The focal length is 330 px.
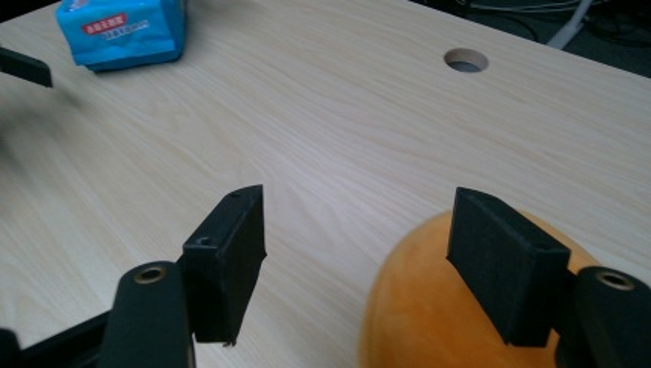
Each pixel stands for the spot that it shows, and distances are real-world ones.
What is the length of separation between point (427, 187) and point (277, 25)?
0.309m

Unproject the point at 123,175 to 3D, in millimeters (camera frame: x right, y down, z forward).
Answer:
(-180, -7, 296)

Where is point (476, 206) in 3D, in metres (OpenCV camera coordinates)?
(0.040, 0.006, 0.088)

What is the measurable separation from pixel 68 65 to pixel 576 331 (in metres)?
0.525

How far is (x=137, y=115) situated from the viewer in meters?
0.343

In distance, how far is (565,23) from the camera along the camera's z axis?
1668 millimetres

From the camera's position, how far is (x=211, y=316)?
72 mm

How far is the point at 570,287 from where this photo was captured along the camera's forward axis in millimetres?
67

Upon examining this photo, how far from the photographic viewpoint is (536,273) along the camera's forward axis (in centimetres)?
6.7

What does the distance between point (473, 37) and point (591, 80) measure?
5.31 inches

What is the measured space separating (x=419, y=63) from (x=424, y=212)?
0.200 m

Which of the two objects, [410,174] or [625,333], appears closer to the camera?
[625,333]

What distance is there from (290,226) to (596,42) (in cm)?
196.7

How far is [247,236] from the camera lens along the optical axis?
3.30 inches

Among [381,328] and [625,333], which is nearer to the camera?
[625,333]

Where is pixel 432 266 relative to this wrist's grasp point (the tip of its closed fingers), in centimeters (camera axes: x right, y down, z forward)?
(6.2, 4.8, 10.9)

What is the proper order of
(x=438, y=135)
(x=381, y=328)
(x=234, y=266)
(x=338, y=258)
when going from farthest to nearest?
(x=438, y=135)
(x=338, y=258)
(x=381, y=328)
(x=234, y=266)

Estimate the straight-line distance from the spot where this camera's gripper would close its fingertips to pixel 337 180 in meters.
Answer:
0.171

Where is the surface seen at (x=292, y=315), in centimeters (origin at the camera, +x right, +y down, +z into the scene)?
(-2.1, 8.6, 21.7)

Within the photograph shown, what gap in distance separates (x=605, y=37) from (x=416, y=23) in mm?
1740

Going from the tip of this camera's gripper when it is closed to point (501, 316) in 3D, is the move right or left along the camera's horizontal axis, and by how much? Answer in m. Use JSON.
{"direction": "right", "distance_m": 0.032}

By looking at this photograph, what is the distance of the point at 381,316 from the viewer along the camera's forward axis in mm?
208

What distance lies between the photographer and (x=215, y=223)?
0.078m

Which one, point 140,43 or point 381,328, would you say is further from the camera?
point 140,43

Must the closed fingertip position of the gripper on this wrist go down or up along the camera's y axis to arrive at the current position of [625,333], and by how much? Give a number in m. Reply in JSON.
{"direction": "down", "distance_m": 0.016}

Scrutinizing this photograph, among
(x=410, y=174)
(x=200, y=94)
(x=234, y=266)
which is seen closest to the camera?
(x=234, y=266)

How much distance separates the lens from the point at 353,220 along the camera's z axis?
259mm
